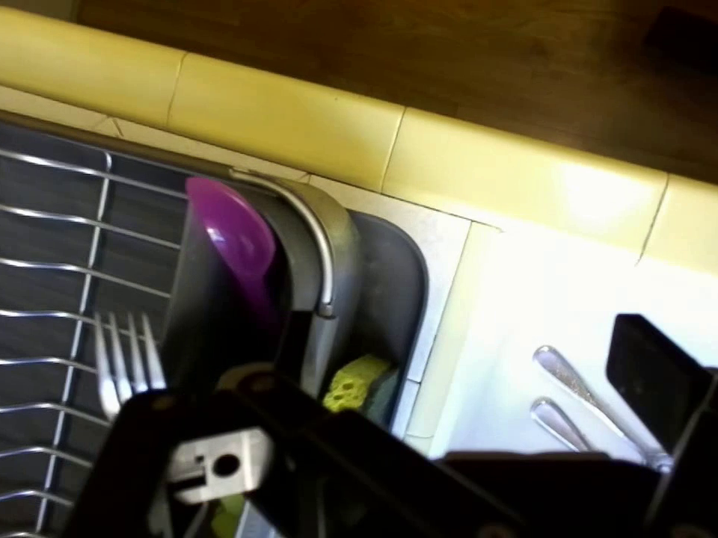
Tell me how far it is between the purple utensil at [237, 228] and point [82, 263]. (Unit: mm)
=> 191 mm
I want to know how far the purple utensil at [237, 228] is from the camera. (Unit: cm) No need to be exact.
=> 21 cm
